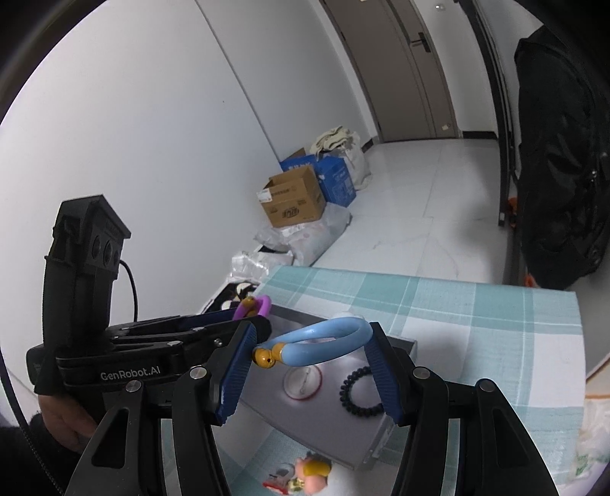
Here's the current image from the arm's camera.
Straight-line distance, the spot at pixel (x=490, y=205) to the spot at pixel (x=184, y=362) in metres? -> 1.266 m
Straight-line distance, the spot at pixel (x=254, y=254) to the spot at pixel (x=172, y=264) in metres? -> 0.383 m
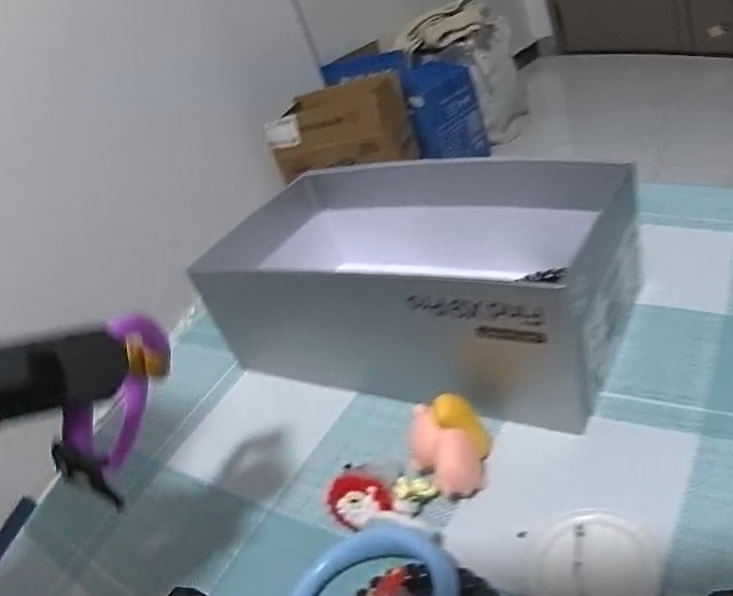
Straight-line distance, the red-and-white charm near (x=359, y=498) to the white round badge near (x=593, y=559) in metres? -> 0.076 m
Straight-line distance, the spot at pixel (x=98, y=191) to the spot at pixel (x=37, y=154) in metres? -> 0.144 m
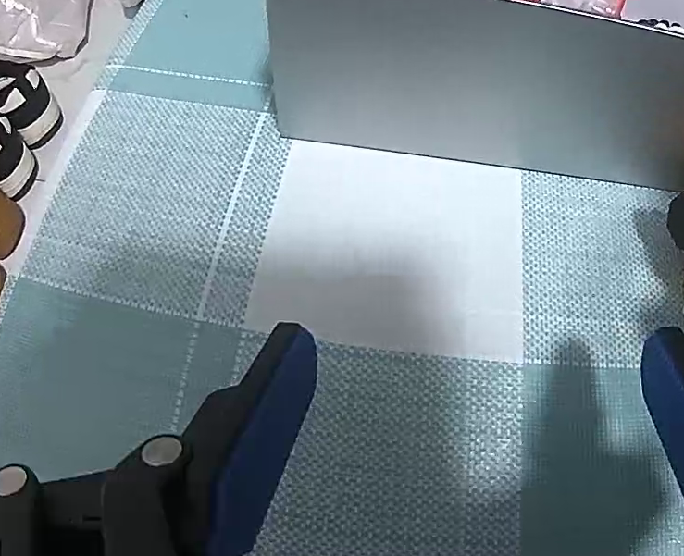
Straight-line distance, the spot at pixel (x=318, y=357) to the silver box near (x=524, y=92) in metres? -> 0.088 m
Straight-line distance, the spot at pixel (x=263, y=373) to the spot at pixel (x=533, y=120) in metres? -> 0.103 m
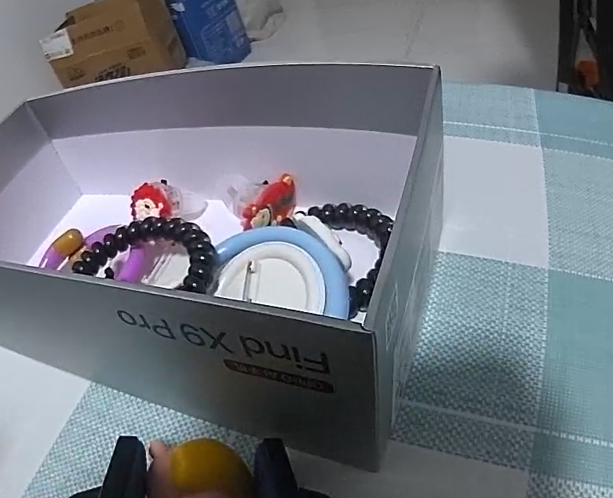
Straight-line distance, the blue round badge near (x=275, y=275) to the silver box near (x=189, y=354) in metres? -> 0.054 m
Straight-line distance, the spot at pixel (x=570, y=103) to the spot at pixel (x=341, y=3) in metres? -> 1.565 m
